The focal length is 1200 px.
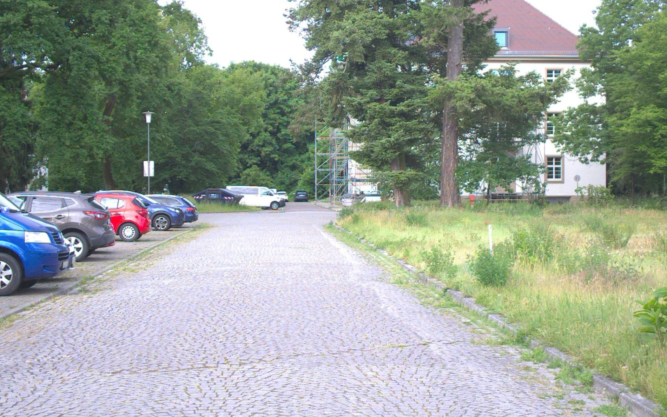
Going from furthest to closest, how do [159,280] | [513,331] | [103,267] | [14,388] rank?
[103,267]
[159,280]
[513,331]
[14,388]

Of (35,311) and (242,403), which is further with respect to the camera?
(35,311)

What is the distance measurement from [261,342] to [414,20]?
47.8 meters

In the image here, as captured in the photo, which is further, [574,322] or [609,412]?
[574,322]

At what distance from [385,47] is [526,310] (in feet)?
156

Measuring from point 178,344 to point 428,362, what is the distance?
269 centimetres

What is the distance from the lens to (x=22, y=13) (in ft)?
209

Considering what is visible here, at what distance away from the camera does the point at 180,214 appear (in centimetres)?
4804

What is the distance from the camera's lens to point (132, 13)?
69.6m

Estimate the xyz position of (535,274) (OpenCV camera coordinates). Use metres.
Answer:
(2.92, 0.95, 17.44)

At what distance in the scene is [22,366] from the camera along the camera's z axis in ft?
35.9

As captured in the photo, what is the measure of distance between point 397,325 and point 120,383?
480cm

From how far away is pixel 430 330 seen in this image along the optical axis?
1338 centimetres

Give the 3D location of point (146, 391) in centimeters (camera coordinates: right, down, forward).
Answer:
(-145, 141, 933)

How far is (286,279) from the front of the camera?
2074cm

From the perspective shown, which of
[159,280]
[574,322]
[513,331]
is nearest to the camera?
[574,322]

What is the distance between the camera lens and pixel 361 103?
5962 centimetres

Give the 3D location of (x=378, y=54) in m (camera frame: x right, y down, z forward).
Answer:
(2.27, -7.69, 60.59)

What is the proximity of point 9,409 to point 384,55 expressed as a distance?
2075 inches

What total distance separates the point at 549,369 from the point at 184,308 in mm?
6383

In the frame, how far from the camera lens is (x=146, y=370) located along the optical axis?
10354 mm

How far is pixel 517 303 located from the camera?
48.6 feet
